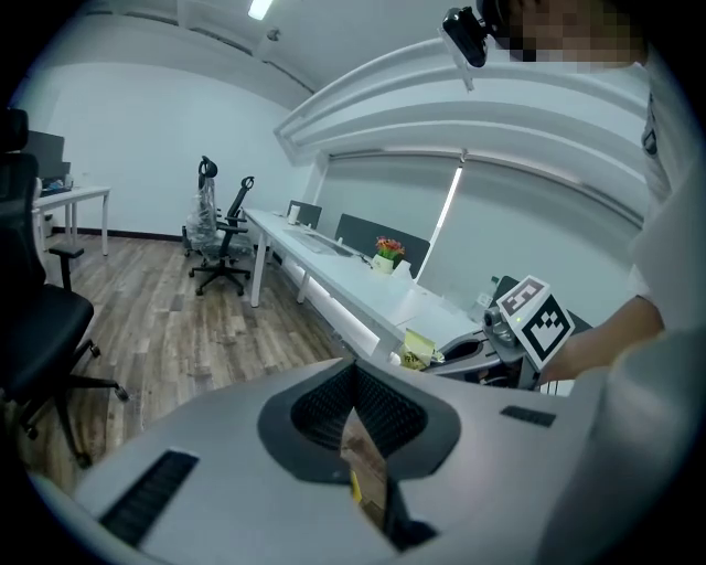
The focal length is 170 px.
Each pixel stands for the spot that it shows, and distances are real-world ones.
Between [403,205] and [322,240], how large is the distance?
0.754 metres

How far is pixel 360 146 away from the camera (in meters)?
1.547

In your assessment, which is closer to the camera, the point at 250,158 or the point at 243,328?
the point at 243,328

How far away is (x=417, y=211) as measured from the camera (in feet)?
4.045

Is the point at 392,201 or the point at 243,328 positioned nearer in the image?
the point at 243,328

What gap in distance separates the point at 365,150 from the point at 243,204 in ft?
6.548

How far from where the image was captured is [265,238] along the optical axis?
119.7 cm

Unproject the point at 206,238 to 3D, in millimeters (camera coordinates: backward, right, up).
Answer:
(-1114, -1219, 332)

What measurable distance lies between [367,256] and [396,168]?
943mm

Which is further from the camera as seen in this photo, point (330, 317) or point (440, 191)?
point (330, 317)

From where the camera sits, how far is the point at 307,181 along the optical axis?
207.9 cm

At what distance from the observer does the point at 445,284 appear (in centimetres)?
108.3

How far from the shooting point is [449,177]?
1.042m

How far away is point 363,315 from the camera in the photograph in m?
0.469

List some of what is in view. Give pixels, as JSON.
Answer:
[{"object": "thin brown scrap", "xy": [364, 457]}]

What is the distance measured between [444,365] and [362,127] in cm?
208.5

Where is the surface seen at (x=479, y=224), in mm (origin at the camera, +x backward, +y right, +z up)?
(-920, 836, 358)

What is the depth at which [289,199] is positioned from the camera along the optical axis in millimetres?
2437
